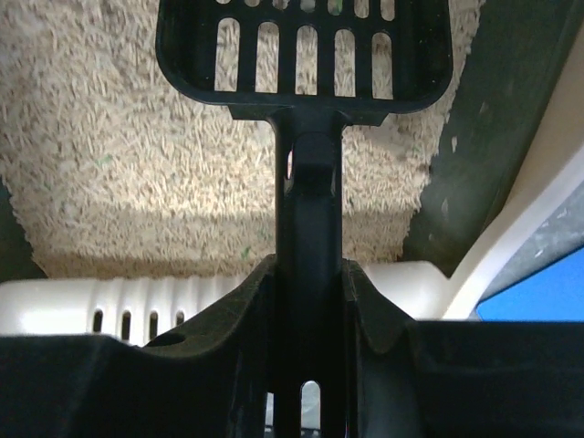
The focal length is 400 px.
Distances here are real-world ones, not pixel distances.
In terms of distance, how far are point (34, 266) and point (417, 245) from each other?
0.741 ft

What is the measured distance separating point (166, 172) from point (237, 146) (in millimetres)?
39

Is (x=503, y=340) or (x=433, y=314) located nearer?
(x=503, y=340)

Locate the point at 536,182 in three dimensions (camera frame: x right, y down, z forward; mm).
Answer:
(92, -14, 141)

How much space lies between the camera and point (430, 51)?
147 millimetres

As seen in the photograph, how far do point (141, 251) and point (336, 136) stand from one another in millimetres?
152

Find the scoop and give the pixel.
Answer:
[300,46]

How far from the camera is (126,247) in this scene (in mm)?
236

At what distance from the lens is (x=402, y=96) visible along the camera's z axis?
15.4cm

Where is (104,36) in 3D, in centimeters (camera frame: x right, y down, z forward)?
(-7.6, -7.5, 16.8)

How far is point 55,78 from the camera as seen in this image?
17.7 cm

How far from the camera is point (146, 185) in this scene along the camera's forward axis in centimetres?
21.4

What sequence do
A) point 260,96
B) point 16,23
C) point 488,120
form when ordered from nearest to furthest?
point 260,96
point 16,23
point 488,120

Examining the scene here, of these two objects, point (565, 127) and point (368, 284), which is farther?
point (565, 127)

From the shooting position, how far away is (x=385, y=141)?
217 mm

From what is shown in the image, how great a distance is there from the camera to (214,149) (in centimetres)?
20.8

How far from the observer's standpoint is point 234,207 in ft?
0.76

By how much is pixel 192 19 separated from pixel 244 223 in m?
0.12
